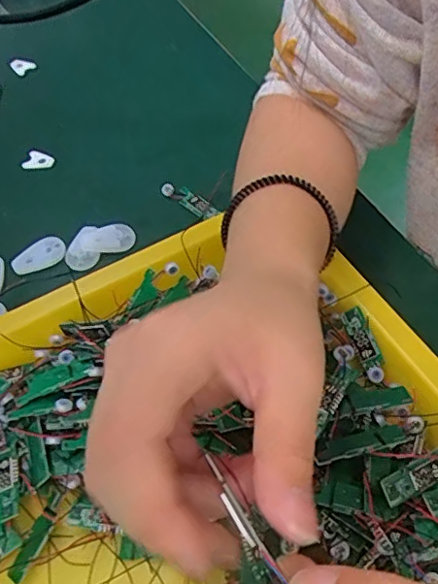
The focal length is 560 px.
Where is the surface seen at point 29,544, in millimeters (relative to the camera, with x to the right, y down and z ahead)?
(-89, 120, 264)

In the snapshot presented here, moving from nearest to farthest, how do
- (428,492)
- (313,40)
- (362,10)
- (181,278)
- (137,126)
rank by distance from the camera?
(428,492) < (362,10) < (313,40) < (181,278) < (137,126)

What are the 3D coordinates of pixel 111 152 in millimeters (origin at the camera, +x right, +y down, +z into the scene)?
(-86, -111, 459)

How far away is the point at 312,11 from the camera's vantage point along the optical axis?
292 millimetres

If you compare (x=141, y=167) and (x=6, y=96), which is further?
(x=6, y=96)

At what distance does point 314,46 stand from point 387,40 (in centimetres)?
4.4

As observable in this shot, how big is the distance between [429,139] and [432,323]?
10.3 cm

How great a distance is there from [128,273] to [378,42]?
17.9cm

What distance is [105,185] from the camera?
430mm

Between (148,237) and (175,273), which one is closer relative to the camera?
(175,273)

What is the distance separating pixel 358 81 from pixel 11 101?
0.334m

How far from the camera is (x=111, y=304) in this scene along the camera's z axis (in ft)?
1.068

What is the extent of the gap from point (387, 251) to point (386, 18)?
0.155 meters

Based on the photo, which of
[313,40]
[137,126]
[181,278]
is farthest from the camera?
[137,126]

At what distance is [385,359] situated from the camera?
288mm

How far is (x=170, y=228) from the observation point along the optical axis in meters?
0.400

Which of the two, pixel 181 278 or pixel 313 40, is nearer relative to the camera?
pixel 313 40

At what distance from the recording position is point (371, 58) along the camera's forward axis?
280 mm

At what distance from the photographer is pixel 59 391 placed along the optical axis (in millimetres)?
293

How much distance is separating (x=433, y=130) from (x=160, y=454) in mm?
238

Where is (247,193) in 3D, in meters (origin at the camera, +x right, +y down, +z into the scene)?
(0.014, -0.048, 0.278)

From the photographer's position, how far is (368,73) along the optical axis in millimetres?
289

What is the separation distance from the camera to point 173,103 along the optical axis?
495mm
